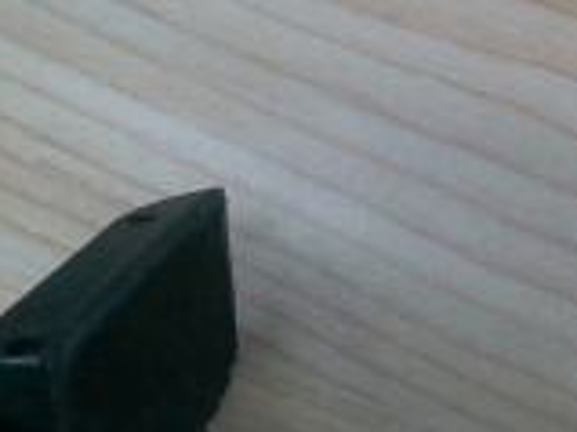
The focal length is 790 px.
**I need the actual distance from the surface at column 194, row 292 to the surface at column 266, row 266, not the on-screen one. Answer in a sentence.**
That's roughly 0.027 m.

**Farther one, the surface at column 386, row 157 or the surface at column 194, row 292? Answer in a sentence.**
The surface at column 386, row 157 is more distant.

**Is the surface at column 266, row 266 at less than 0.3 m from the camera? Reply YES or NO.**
YES

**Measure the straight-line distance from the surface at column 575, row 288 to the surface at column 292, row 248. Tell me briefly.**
0.039 m

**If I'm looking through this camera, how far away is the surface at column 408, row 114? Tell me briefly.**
Somewhere near 0.117 m.

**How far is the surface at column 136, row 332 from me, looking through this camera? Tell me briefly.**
About 0.075 m from the camera.

